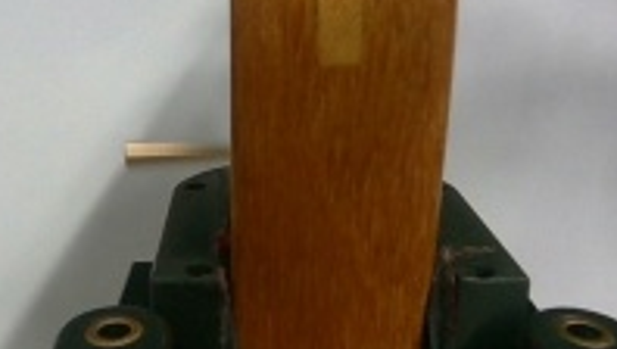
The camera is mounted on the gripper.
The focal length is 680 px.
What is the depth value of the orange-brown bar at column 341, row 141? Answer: ~7.4 cm.
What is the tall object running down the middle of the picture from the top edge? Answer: A wooden bar
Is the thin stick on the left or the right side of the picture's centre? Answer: The thin stick is to the left of the centre, next to the large upright piece.
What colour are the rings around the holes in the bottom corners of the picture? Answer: They are a brassy gold colour.
